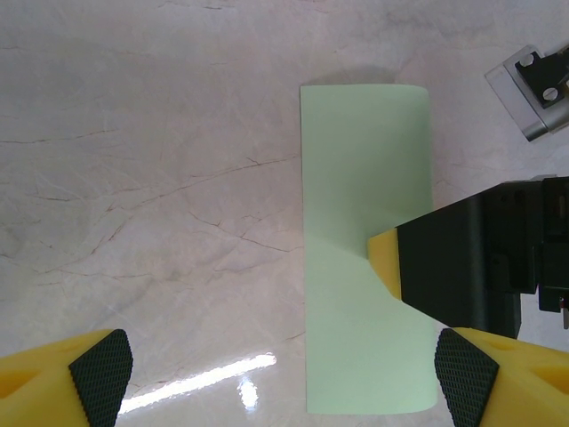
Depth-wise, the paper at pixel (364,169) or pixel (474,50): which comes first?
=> The paper at pixel (364,169).
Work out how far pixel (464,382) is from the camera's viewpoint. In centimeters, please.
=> 8.0cm.
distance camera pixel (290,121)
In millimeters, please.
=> 198mm.
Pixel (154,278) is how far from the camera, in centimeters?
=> 15.7cm.
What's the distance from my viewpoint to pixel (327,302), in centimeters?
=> 21.3cm.
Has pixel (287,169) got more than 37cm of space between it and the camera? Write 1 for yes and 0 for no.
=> 0
